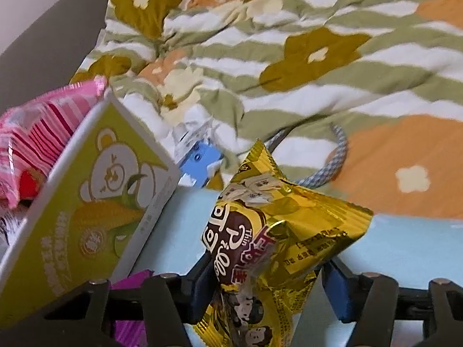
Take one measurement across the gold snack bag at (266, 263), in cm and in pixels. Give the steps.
Real size ≈ 4.8 cm
Edges: (207, 224), (309, 292)
Size in the image = √((309 - 207)² + (292 - 224)²) = 123 px
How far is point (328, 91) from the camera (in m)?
0.555
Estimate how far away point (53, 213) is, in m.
0.193
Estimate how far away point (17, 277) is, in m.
0.168
